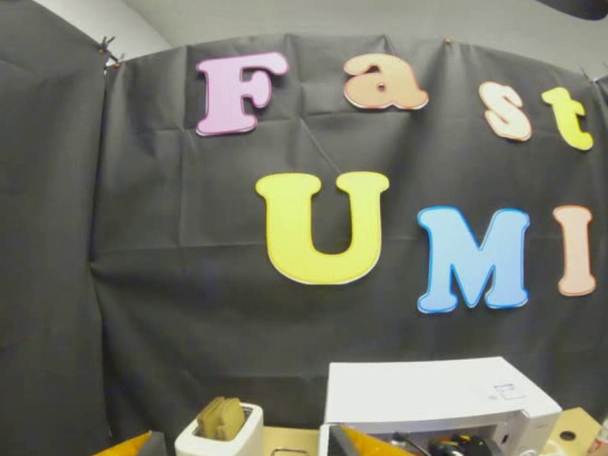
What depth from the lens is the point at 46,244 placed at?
66.2 cm

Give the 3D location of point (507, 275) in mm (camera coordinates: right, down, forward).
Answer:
(602, 127, 864)

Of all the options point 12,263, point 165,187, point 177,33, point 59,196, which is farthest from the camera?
point 177,33

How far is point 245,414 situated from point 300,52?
1.21 m

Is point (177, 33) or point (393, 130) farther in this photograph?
point (177, 33)

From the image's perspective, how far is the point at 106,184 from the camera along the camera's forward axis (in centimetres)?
87.3

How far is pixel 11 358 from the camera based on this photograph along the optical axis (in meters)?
0.48

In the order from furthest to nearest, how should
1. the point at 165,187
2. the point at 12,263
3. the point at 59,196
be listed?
1. the point at 165,187
2. the point at 59,196
3. the point at 12,263

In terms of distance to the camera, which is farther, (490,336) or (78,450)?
(490,336)

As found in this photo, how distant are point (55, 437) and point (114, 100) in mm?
1172

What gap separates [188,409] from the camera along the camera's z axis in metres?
0.80

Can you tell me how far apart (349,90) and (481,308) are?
826mm

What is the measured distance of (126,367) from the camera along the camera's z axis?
78.7 centimetres

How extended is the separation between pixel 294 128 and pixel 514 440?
101.0 cm

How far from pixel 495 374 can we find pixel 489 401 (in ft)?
0.46

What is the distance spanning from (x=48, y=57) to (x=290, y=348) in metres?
1.22

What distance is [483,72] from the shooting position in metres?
1.01

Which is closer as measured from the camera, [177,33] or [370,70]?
[370,70]

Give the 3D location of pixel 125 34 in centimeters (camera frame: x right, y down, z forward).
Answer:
(-122.5, -176.2, 196.2)

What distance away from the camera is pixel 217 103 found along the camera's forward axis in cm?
99.8

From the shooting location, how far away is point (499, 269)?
86.9cm

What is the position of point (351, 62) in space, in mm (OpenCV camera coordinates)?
(182, -638, 1029)

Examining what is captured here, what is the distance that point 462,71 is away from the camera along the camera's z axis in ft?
3.27
